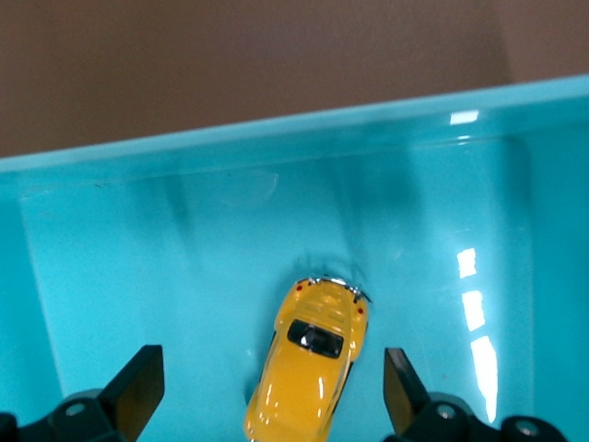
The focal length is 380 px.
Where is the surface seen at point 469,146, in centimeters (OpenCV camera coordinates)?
(8.3, -3.5, 17.6)

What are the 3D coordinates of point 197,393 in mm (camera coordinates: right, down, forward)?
(-62, 111, 241)

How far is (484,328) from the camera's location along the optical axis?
0.625 ft

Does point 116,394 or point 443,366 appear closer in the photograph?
point 116,394

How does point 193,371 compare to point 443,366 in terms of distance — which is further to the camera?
point 193,371

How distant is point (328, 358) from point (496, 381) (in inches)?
3.64

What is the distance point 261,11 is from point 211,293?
0.512 feet

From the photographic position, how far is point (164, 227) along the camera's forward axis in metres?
0.222

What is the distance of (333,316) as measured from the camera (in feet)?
0.597

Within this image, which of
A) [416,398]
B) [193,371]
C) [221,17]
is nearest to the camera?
[416,398]

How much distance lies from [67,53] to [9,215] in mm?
108

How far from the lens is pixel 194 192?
0.213m

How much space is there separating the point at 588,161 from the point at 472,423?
0.095 metres

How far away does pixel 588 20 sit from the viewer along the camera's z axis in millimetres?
155

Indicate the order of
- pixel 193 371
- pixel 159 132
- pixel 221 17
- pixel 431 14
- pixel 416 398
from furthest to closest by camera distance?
pixel 193 371 → pixel 159 132 → pixel 221 17 → pixel 431 14 → pixel 416 398

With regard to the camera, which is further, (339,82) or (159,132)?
(159,132)

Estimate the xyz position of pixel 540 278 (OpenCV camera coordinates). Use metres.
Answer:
(0.112, 0.026, 0.168)

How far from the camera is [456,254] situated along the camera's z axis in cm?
18.7

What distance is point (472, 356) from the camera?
7.67 inches

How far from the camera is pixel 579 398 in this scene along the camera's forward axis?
0.144m

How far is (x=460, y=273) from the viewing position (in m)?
0.188

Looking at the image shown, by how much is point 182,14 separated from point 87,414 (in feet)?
0.608

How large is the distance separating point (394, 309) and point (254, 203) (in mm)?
95
